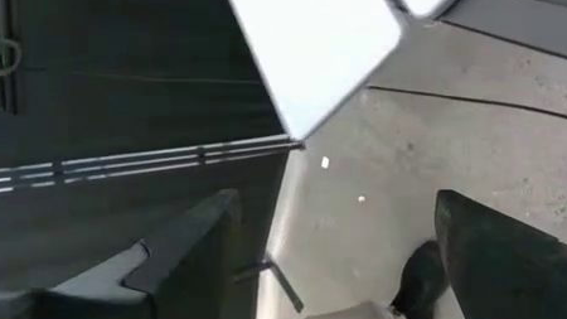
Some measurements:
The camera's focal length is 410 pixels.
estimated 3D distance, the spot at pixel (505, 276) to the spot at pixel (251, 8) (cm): 9.6
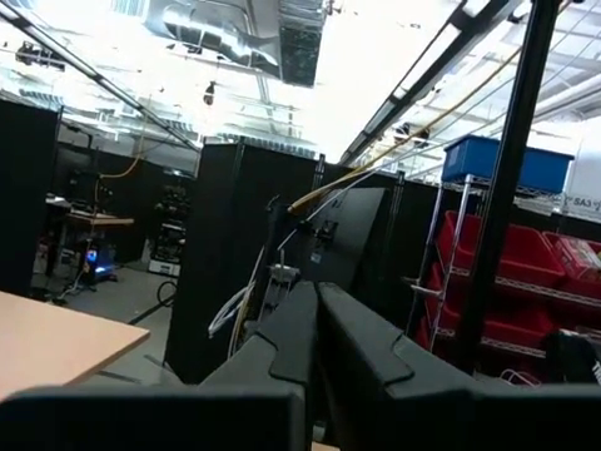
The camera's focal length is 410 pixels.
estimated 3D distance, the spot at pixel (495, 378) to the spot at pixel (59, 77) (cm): 513.4
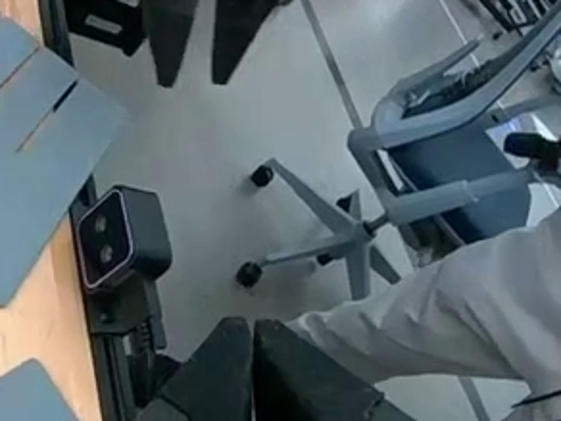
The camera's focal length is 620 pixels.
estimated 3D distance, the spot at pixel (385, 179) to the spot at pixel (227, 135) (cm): 63.3
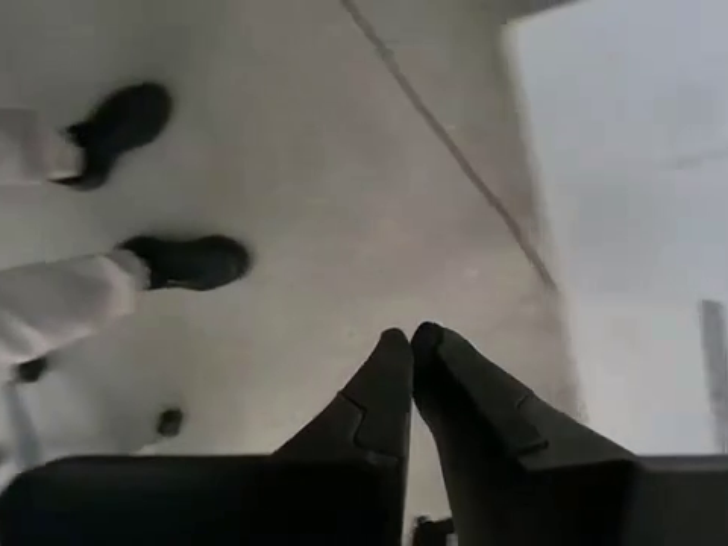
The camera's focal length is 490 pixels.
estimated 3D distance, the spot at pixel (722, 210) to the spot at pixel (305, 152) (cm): 91.4
